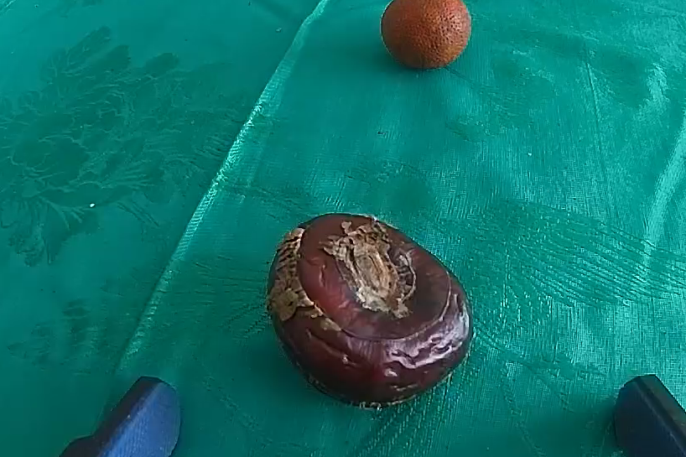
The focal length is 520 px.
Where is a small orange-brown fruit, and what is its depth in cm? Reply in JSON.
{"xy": [425, 25], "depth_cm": 17.3}
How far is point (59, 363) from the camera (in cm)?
11.9
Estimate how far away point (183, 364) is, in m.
0.12
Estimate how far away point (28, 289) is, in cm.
13.3
